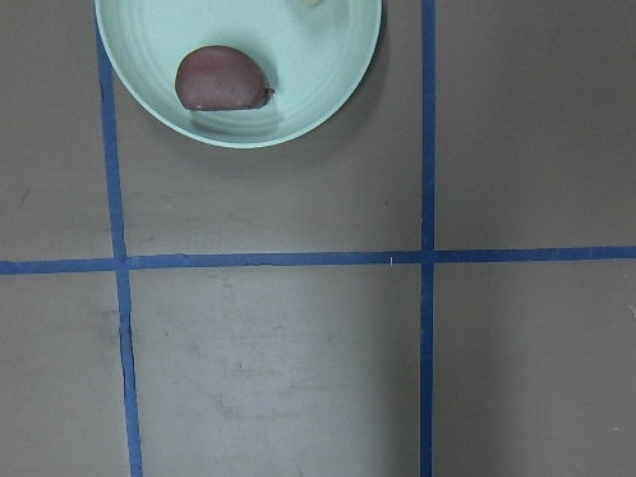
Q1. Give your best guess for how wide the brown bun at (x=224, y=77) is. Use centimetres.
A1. roughly 4.2cm

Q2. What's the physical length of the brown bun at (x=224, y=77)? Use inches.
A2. roughly 2.4in

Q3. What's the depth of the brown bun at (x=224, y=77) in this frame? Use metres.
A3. roughly 0.405m

